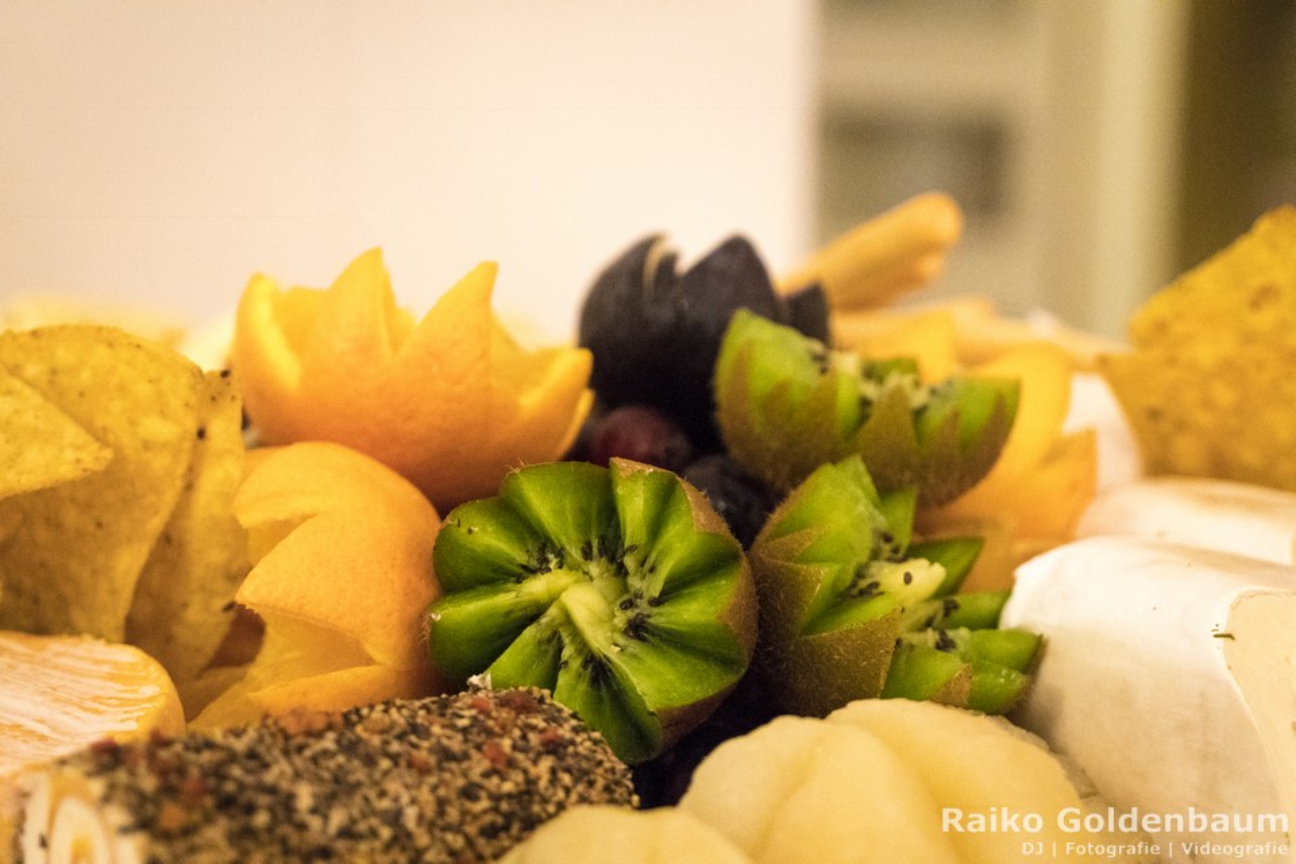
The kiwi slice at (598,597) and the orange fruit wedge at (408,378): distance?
Approx. 0.054 m.
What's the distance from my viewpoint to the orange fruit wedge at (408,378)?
Approx. 0.285 m.
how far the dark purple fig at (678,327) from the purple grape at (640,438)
Approx. 0.031 m.
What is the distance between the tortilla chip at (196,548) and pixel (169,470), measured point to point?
Approx. 0.014 m.
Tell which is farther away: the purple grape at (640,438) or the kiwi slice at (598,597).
The purple grape.
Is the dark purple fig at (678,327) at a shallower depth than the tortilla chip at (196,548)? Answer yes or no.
No.
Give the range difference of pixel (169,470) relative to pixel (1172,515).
Approx. -0.064 m.
